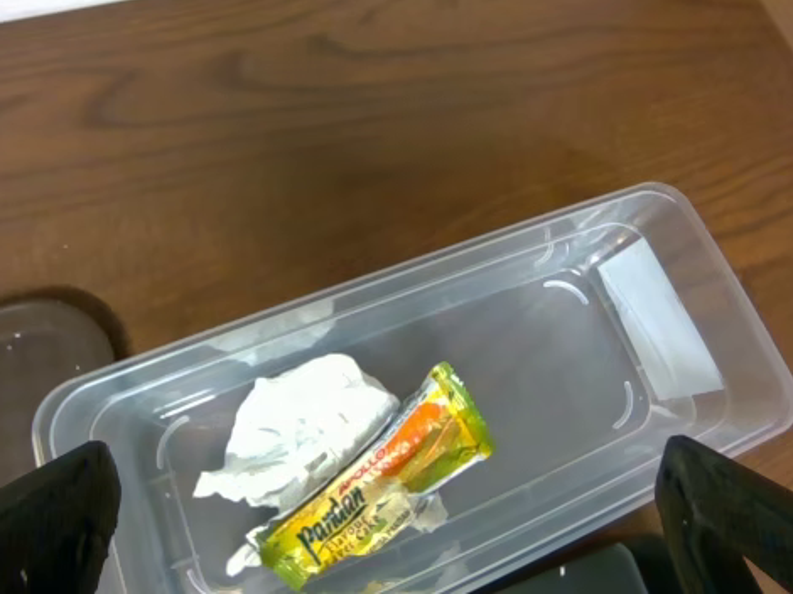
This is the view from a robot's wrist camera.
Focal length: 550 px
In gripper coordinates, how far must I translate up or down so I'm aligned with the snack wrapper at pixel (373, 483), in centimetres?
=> down by 13.6
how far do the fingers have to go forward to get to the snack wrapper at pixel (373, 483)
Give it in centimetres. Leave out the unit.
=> 14.1
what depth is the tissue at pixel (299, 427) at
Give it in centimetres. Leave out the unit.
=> 29.1
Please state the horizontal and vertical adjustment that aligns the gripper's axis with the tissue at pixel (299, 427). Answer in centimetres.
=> left by 4.2; down by 11.7
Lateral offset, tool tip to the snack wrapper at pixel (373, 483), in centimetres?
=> left by 0.2
